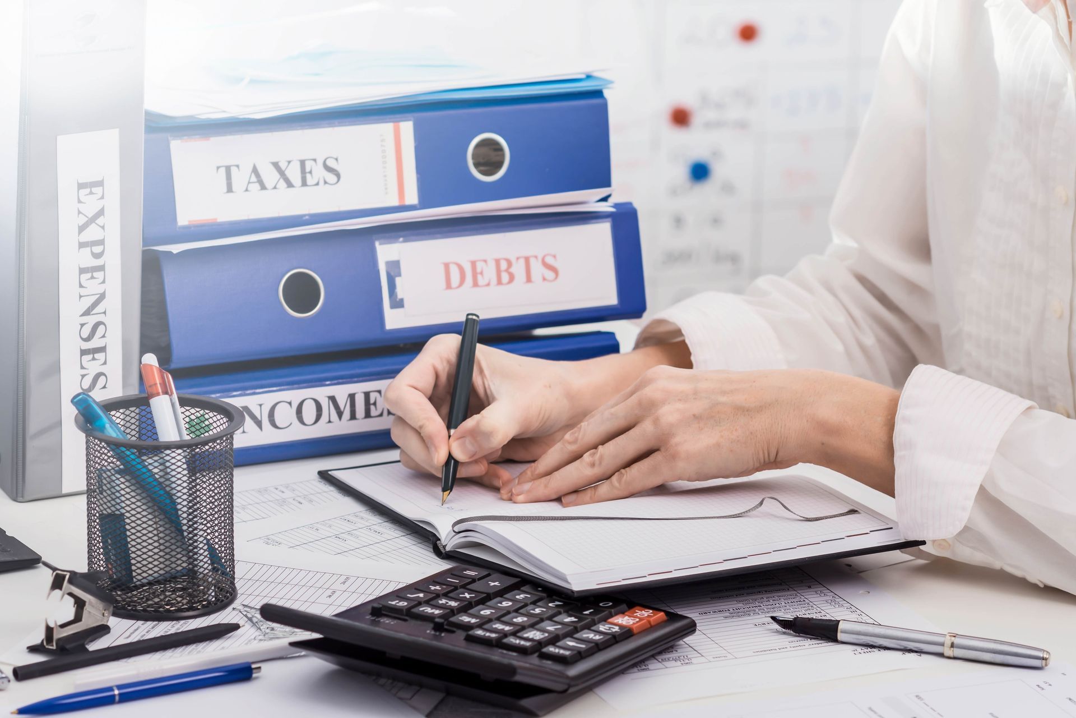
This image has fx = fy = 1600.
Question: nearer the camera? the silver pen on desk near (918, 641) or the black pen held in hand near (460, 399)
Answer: silver pen on desk

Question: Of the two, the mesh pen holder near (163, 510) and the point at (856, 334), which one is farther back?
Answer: point at (856, 334)

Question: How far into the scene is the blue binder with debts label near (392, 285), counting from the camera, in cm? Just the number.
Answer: 102.7

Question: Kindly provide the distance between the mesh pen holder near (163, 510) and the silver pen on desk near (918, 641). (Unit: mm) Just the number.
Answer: 355

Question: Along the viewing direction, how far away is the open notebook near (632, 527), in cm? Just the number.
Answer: 81.5

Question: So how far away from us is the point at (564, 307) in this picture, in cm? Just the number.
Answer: 108.0

